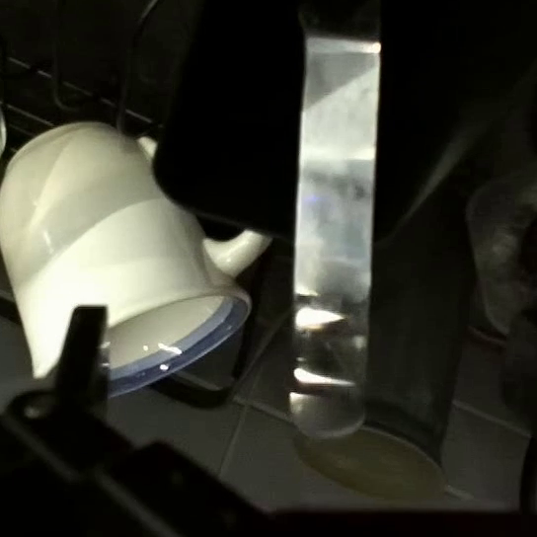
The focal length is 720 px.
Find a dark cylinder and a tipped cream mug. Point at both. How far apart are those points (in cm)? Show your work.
Dark cylinder: pixel (410, 373), depth: about 28.2 cm
Tipped cream mug: pixel (96, 226), depth: about 26.6 cm
Difference in the image plane: about 13.3 cm
Depth difference = 28.2 - 26.6 = 1.6 cm
Straight-line distance = sqrt(difference in the image plane^2 + depth difference^2) = sqrt(13.3^2 + 1.6^2) = 13.4 cm
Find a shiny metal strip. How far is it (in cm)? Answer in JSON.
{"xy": [337, 226], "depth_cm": 15.4}
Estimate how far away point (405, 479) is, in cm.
28.2
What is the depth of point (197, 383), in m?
0.323
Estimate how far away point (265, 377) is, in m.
0.381
